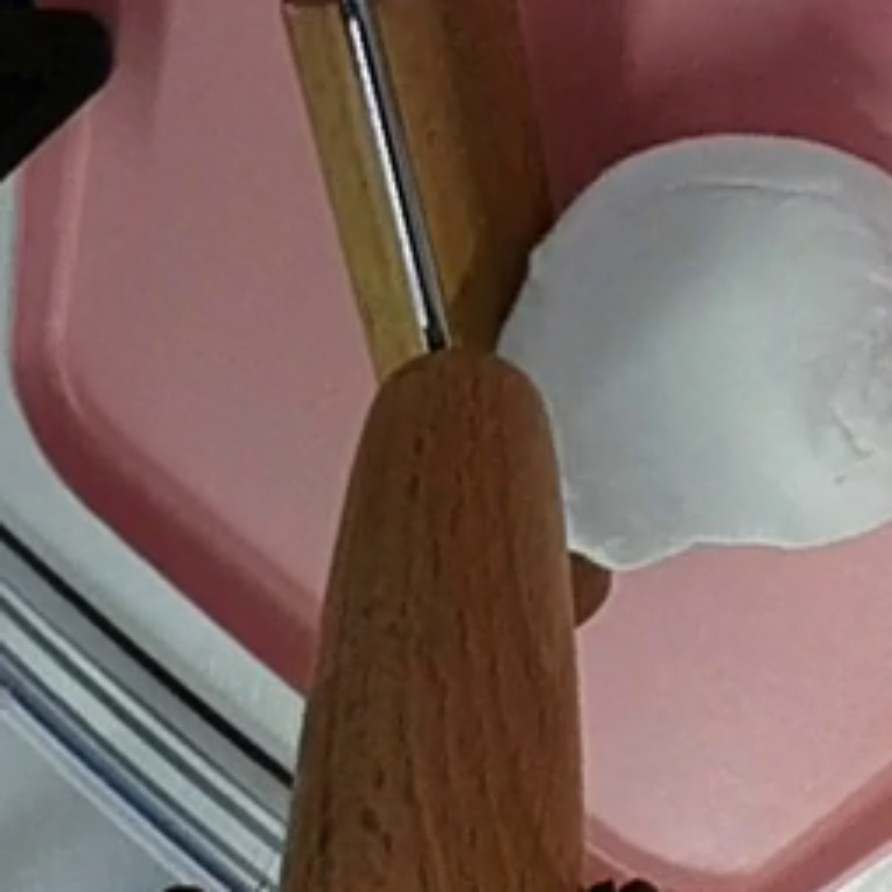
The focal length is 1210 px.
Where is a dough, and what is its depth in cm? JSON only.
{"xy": [736, 337], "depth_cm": 15.0}
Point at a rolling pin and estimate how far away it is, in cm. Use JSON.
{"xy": [439, 760], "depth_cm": 9.0}
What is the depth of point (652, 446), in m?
0.157
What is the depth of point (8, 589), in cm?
36.5
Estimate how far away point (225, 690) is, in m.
0.327
